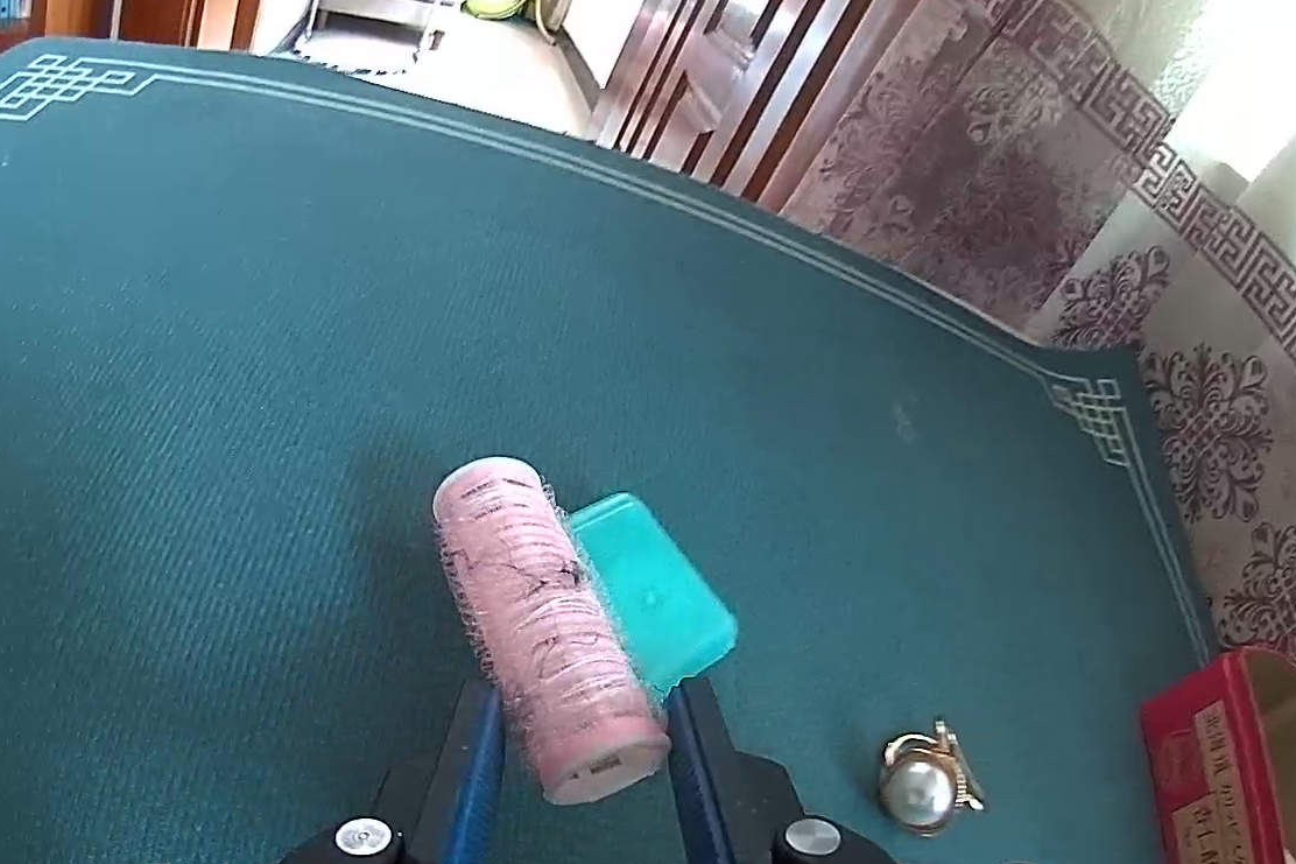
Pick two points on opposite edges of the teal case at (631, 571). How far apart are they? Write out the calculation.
Real span: about 4.9 cm
Edge pixels: (585, 507), (703, 671)
Apparent span = sqrt((703 - 585)^2 + (671 - 507)^2) = 202 px
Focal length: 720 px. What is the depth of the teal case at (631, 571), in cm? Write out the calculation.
Depth = focal length * real span / apparent span = 720 * 4.9 / 202 = 17.5 cm
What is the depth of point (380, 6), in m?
2.340
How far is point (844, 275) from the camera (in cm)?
36.2
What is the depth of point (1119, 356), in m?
0.421
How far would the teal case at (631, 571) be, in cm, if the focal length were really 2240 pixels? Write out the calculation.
Depth = focal length * real span / apparent span = 2240 * 4.9 / 202 = 54.3 cm
